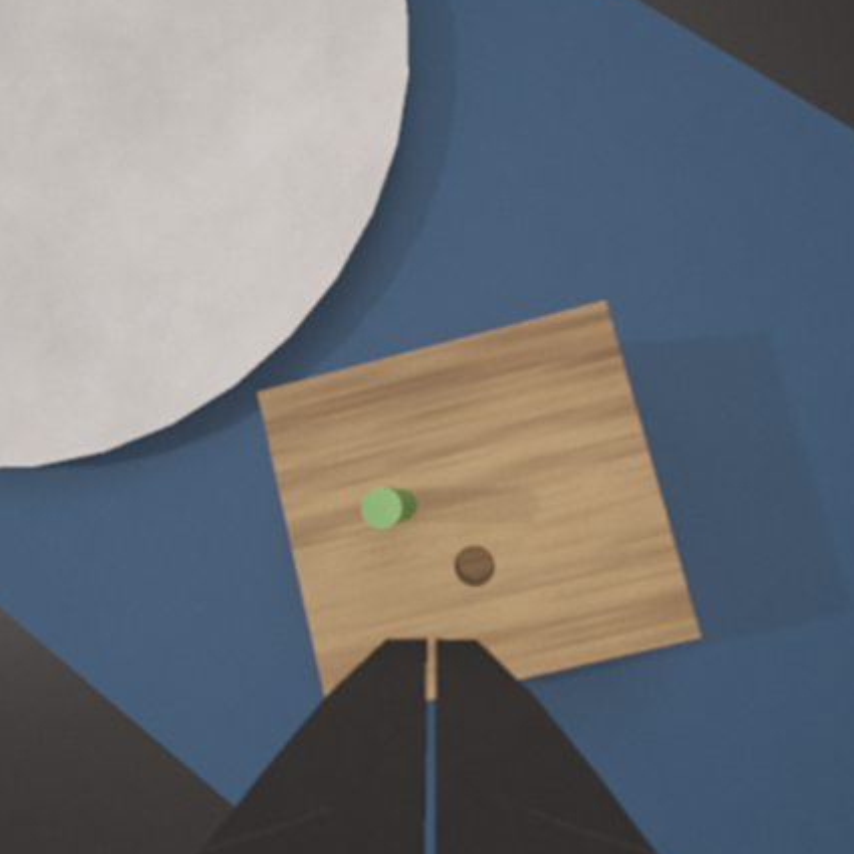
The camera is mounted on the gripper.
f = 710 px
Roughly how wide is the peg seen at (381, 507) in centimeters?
0.8
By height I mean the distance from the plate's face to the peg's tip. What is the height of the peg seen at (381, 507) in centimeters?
2.9
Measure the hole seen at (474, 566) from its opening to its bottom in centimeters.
1.6
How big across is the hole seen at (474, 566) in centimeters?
1.0
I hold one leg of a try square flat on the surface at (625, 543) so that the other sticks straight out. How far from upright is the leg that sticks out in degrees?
0
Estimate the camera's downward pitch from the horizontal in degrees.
83
